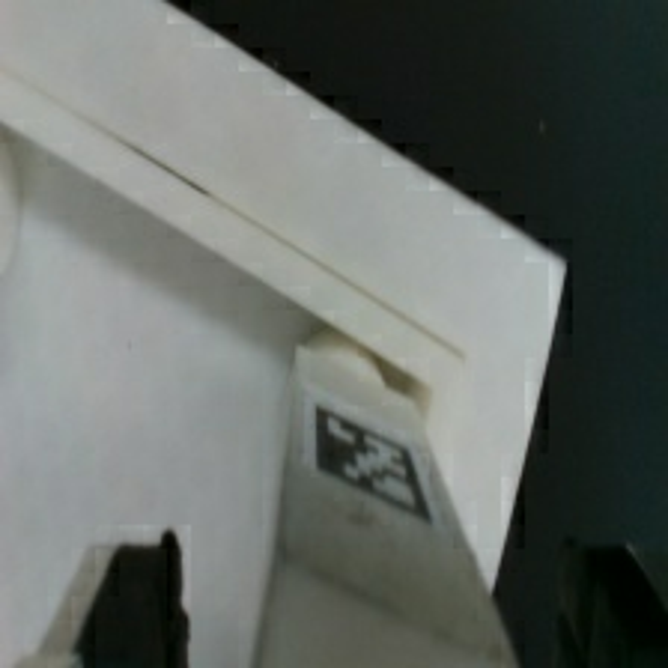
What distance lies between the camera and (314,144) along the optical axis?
0.114 m

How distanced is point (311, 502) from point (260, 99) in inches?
2.63

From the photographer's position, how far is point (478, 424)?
0.122 metres

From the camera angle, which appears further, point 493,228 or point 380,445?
point 493,228

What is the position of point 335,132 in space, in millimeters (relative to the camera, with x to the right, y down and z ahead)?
(-1, -27, 114)

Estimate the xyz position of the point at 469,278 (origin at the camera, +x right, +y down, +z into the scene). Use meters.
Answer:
(0.033, -0.007, 0.119)

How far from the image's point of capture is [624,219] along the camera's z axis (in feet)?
0.483

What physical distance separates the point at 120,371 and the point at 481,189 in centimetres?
11.4

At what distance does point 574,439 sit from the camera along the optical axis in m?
0.153

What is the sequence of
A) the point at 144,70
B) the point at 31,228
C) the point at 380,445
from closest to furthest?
the point at 380,445, the point at 144,70, the point at 31,228

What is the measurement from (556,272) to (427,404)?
0.037 meters

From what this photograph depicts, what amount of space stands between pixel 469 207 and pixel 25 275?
12.6 centimetres

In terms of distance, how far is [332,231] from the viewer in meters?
0.116

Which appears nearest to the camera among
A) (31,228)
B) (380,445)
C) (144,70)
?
(380,445)

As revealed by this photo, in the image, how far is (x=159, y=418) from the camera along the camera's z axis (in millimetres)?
144

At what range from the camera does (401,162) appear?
115 millimetres

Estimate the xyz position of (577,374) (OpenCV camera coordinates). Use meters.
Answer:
(0.076, 0.008, 0.151)

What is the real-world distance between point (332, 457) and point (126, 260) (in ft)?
0.295

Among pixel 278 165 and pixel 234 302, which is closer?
pixel 278 165

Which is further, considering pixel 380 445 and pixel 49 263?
pixel 49 263

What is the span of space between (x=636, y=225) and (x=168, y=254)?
0.144 m

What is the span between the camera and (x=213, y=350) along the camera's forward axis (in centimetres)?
14.3

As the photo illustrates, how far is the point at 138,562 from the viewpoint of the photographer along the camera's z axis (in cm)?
7.6
